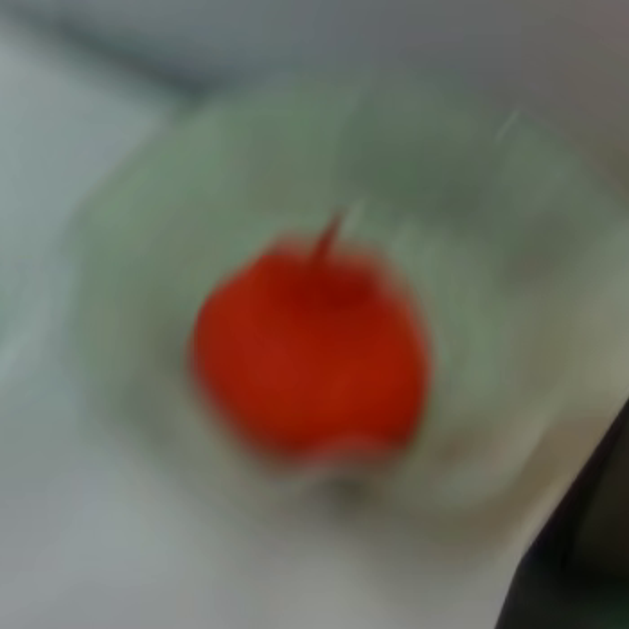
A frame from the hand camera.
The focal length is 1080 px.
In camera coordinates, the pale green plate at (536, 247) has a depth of 0.435 metres.
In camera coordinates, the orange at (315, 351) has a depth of 0.369 metres.
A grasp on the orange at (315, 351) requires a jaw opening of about 0.076 metres.
